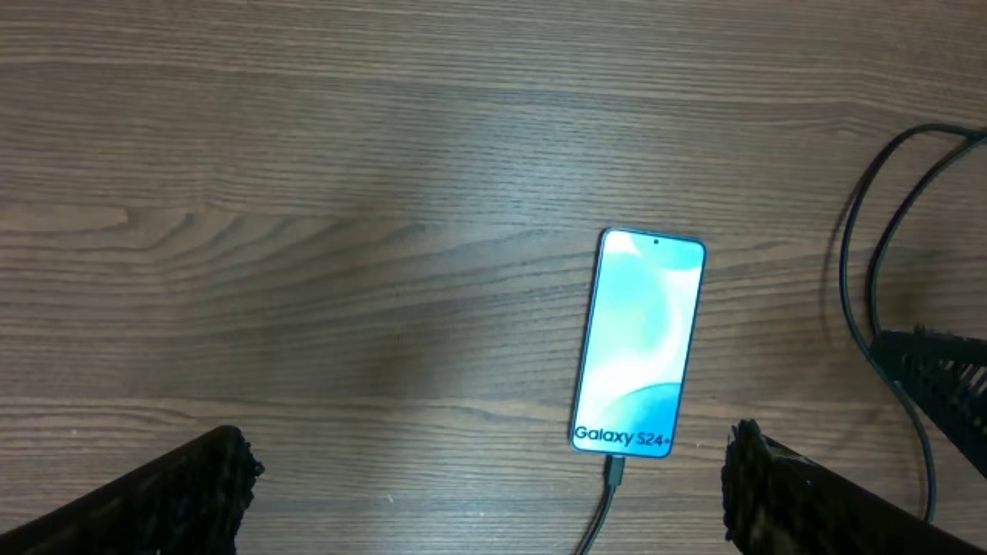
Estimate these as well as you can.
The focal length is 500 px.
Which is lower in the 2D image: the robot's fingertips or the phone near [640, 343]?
The robot's fingertips.
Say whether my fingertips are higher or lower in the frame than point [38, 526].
Higher.
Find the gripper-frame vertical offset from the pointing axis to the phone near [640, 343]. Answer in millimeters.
122 millimeters down.
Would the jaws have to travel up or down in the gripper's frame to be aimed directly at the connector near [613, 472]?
Down.
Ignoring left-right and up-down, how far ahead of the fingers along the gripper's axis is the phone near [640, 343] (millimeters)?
223 millimeters.
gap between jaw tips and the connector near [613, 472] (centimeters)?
29.5 centimeters.
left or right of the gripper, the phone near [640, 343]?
Right.
